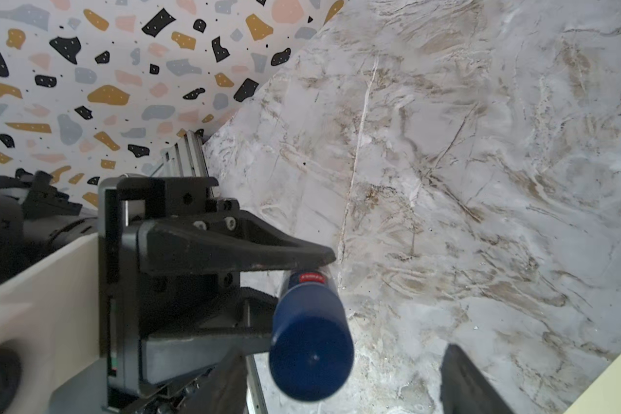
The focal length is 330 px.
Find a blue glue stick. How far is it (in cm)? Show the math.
Position in the image: (312, 342)
Edge pixels: (271, 336), (351, 336)
Apparent size = 351 - 271 = 80 px
Real size: about 2.5 cm
Distance = focal length * real size / apparent size = 330 * 2.5 / 80 = 10.3 cm
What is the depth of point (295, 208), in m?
0.488
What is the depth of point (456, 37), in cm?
45.2
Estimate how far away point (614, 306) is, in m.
0.278
